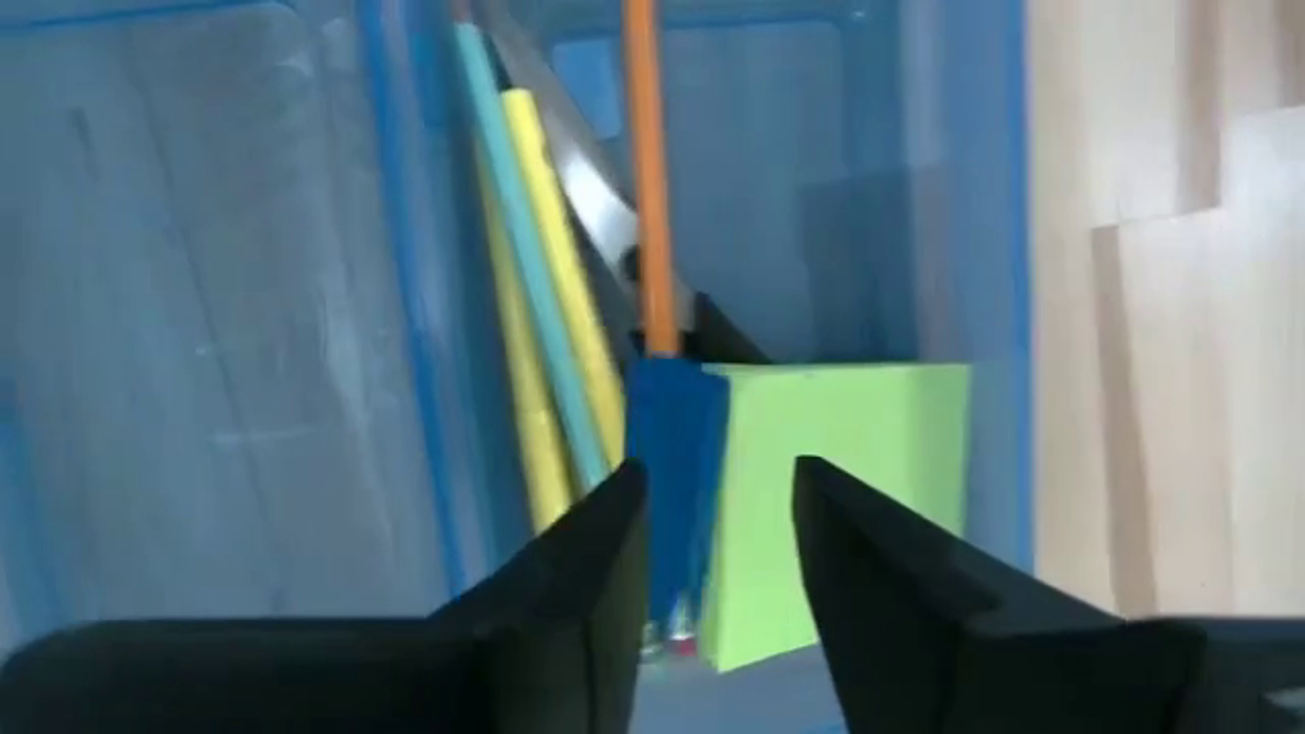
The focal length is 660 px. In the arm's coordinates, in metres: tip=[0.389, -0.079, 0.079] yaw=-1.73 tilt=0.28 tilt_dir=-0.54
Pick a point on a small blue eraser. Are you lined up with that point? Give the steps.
Small blue eraser: pixel (673, 469)
Spot straight below the gripper: (679, 432)
Offset right in the picture ≈ -0.002 m
Offset up in the picture ≈ -0.009 m
Picture right, in the arm's axes = (cos(yaw), sin(yaw)) = (cos(-1.73), sin(-1.73)) = (-0.159, -0.987)
Picture up, in the arm's axes = (-sin(yaw), cos(yaw)) = (0.987, -0.159)
Move = offset right × picture right + offset up × picture up = -0.002 × (-0.159, -0.987) + (-0.009) × (0.987, -0.159) = (-0.009, 0.003) m
Target = tip + move = (0.389, -0.079) + (-0.009, 0.003) = (0.380, -0.076) m
Distance to move = √((-0.009)² + 0.003²) = 0.009 m
Lined up (within 0.02 m)? 0.009 < 0.02, so yes
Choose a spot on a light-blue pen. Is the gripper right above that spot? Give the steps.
Light-blue pen: pixel (537, 264)
Spot straight below the gripper: (679, 432)
Offset right in the picture ≈ -0.035 m
Offset up in the picture ≈ 0.041 m
Picture right, in the arm's axes = (cos(yaw), sin(yaw)) = (cos(-1.73), sin(-1.73)) = (-0.159, -0.987)
Picture up, in the arm's axes = (-sin(yaw), cos(yaw)) = (0.987, -0.159)
Move = offset right × picture right + offset up × picture up = -0.035 × (-0.159, -0.987) + 0.041 × (0.987, -0.159) = (0.046, 0.028) m
Target = tip + move = (0.389, -0.079) + (0.046, 0.028) = (0.435, -0.051) m
Distance to move = √(0.046² + 0.028²) = 0.054 m
Lined up (within 0.02 m)? 0.054 ≥ 0.02, so no
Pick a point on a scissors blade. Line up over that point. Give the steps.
Scissors blade: pixel (582, 174)
Spot straight below the gripper: (679, 432)
Offset right in the picture ≈ -0.023 m
Offset up in the picture ≈ 0.065 m
Picture right, in the arm's axes = (cos(yaw), sin(yaw)) = (cos(-1.73), sin(-1.73)) = (-0.159, -0.987)
Picture up, in the arm's axes = (-sin(yaw), cos(yaw)) = (0.987, -0.159)
Move = offset right × picture right + offset up × picture up = -0.023 × (-0.159, -0.987) + 0.065 × (0.987, -0.159) = (0.068, 0.012) m
Target = tip + move = (0.389, -0.079) + (0.068, 0.012) = (0.457, -0.067) m
Distance to move = √(0.068² + 0.012²) = 0.069 m
Lined up before moving (within 0.02 m)? 0.069 ≥ 0.02, so no
